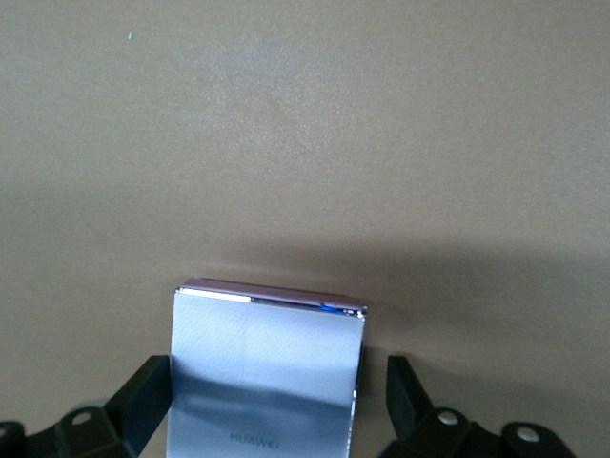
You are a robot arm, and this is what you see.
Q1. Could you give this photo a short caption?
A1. Silvery Huawei device between black gripper fingers

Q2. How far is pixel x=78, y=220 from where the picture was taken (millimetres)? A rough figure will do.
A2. 161

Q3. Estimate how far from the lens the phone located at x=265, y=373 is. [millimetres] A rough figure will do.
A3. 140

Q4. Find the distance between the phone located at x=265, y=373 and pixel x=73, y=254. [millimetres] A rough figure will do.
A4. 100

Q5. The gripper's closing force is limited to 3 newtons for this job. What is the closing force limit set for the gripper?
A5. The closing force limit is 3 newtons.

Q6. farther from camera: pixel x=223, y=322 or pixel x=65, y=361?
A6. pixel x=65, y=361

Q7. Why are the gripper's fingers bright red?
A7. They aren't red; they're black.

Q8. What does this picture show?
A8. A shiny, pale silvery-blue rectangular device marked HUAWEI sits between two black gripper fingers against a plain beige surface.

